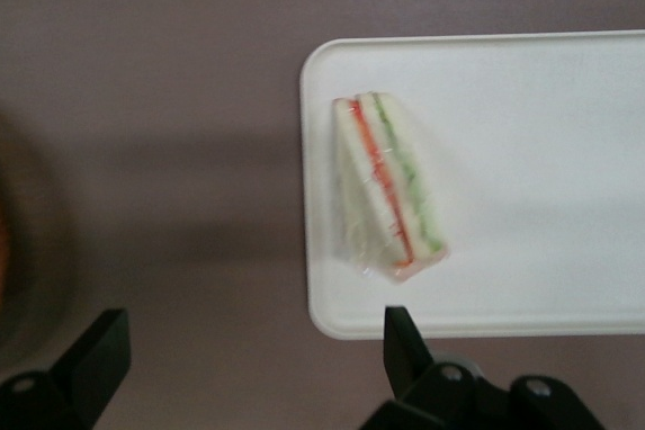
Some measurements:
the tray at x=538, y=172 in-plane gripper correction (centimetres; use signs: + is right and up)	20.2, 1.2
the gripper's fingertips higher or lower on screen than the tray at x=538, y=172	lower
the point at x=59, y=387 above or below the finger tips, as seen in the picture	below
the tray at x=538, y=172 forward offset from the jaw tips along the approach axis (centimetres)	20.8
